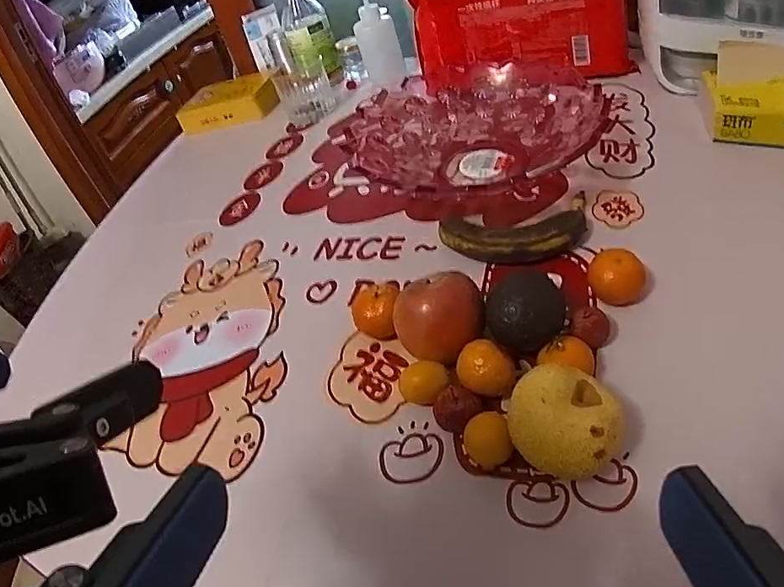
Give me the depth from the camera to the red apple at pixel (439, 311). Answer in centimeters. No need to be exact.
35 centimeters.

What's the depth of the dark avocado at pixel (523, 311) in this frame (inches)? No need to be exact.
14 inches.

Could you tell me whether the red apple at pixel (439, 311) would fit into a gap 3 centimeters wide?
No.

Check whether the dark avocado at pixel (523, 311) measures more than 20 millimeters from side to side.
Yes.

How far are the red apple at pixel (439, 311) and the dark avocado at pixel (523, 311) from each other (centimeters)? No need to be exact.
6 centimeters.

